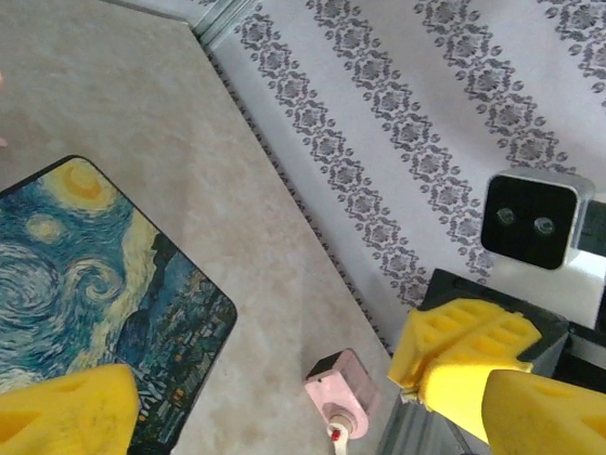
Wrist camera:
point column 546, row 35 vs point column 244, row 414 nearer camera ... point column 244, row 414
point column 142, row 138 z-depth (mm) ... 502
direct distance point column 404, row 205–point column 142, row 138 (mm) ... 423
